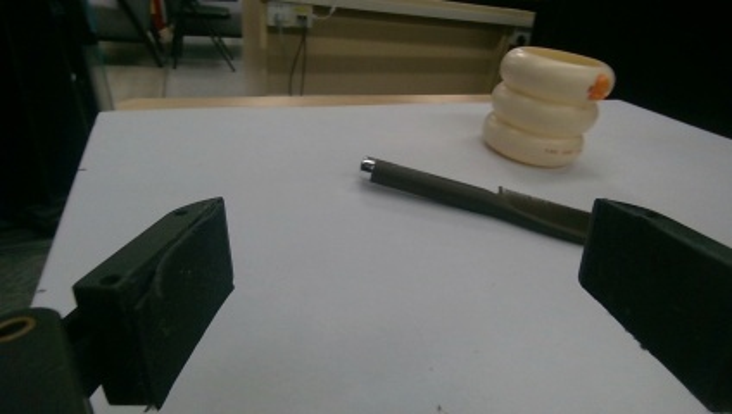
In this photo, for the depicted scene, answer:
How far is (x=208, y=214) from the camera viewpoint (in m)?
0.084

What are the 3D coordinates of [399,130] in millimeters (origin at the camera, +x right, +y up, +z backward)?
(39, 83, -411)

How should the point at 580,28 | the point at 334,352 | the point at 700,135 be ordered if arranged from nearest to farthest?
1. the point at 334,352
2. the point at 700,135
3. the point at 580,28

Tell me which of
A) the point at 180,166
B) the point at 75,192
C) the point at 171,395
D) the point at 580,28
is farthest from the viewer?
the point at 580,28

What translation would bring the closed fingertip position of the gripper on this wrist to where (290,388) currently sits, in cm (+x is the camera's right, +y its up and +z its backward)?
(-4.0, -6.7, -3.7)

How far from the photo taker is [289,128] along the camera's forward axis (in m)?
0.376

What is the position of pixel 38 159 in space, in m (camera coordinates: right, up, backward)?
(-0.952, 0.136, -1.085)

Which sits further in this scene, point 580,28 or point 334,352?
point 580,28

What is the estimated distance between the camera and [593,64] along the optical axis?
363 millimetres

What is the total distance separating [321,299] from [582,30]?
1080 millimetres

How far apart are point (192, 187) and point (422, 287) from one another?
6.78 inches

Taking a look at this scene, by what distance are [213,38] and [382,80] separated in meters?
2.429

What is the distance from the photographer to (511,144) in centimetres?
36.9

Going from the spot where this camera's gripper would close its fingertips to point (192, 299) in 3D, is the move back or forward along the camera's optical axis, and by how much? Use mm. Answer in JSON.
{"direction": "back", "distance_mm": 37}

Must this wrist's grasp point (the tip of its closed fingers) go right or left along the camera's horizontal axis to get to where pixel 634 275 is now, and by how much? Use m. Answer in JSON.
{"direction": "right", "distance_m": 0.050}

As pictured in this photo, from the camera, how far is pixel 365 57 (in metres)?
1.609

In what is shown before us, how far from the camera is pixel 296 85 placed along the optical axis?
157.5 centimetres

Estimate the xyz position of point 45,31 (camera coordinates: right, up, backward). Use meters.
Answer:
(-0.885, 0.485, -1.032)

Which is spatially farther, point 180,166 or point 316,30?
point 316,30

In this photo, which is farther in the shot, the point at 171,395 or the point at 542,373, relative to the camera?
the point at 542,373

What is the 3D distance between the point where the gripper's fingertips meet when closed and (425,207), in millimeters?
172

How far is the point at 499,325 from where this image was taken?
0.631 ft

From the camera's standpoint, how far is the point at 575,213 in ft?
0.924

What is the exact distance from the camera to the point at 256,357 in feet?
0.517

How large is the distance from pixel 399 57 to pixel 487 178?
4.824ft

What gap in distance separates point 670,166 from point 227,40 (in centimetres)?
395.4

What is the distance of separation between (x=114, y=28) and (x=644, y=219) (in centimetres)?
338.4
